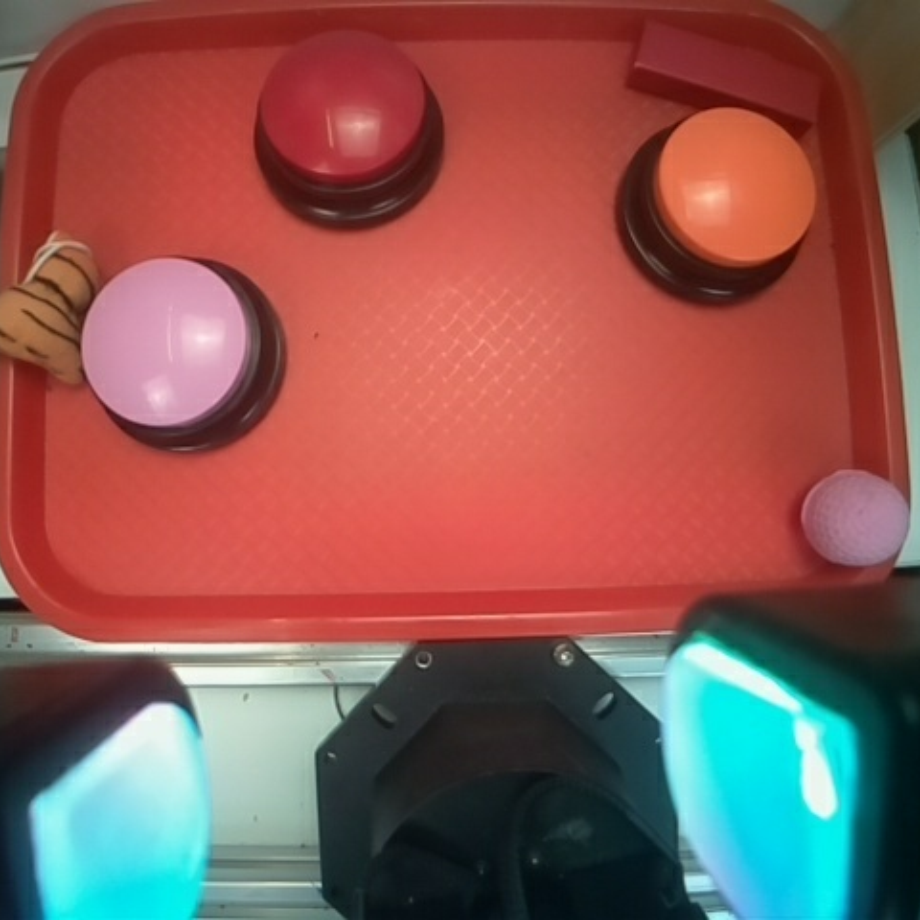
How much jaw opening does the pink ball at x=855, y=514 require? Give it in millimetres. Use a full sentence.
The width across the pink ball at x=855, y=514 works out to 45 mm.

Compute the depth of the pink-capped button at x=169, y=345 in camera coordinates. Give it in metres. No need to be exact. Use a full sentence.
From the lens, the pink-capped button at x=169, y=345 is about 0.25 m away.

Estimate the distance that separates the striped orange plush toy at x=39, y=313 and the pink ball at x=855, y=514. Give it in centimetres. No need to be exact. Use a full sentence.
The pink ball at x=855, y=514 lies at a distance from the striped orange plush toy at x=39, y=313 of about 35 cm.

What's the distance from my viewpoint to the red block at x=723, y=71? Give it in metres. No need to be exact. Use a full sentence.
From where the picture was taken, the red block at x=723, y=71 is about 0.28 m away.

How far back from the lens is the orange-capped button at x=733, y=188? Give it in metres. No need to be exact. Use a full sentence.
The estimated depth of the orange-capped button at x=733, y=188 from the camera is 0.26 m.

